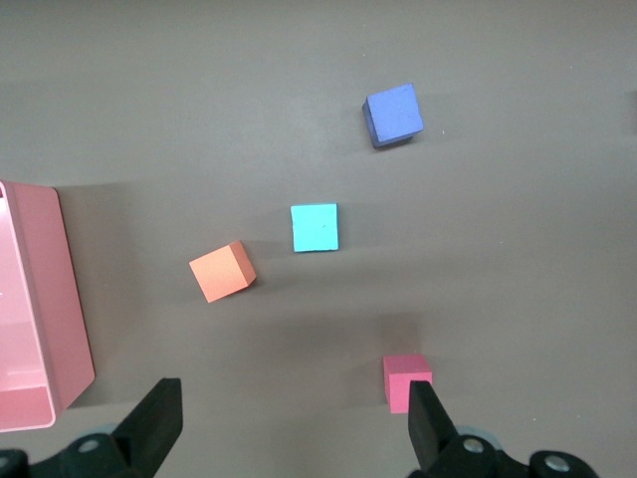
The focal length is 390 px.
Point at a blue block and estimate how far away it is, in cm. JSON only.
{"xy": [392, 112], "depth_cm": 47.7}
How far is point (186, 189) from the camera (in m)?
0.55
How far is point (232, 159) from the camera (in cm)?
54.4
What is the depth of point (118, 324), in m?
0.58
